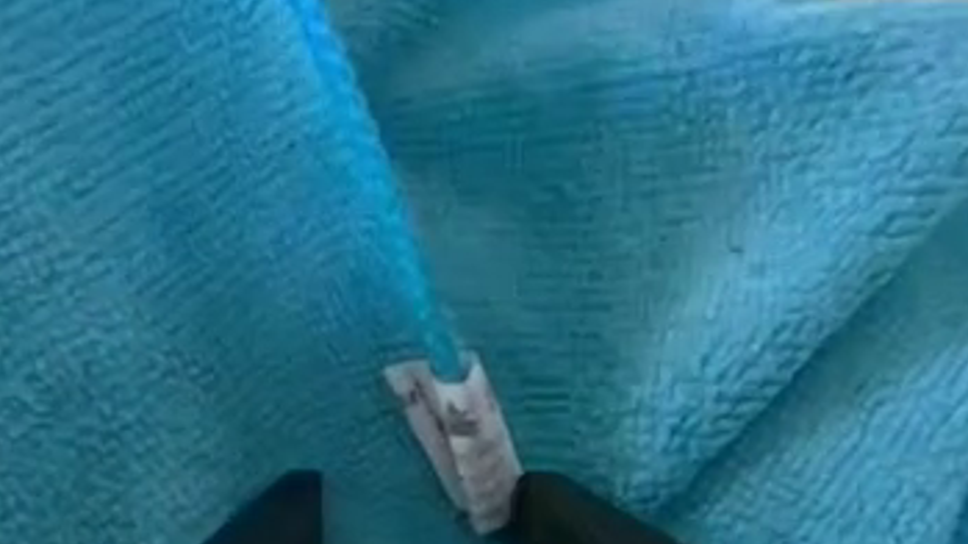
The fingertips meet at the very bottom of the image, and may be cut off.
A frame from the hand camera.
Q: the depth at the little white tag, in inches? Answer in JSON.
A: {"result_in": 4.1}
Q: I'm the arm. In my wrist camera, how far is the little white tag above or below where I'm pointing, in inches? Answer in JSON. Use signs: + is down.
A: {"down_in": -0.5}
